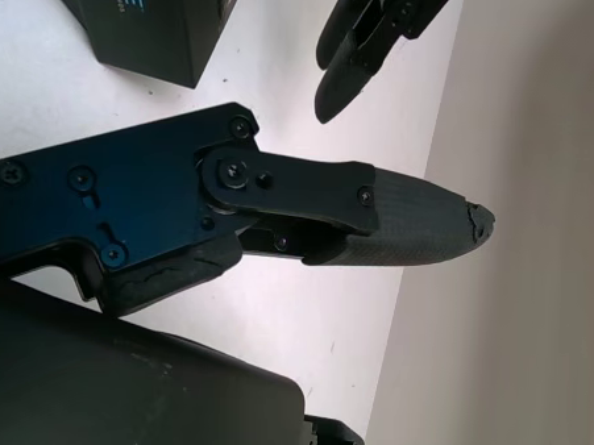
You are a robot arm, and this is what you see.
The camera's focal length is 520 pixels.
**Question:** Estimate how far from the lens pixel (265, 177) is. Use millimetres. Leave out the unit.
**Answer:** 93

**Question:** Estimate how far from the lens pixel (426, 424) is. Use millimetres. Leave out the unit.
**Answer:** 735

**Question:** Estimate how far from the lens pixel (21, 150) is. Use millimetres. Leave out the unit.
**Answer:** 169

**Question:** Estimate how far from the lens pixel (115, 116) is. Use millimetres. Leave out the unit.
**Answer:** 206

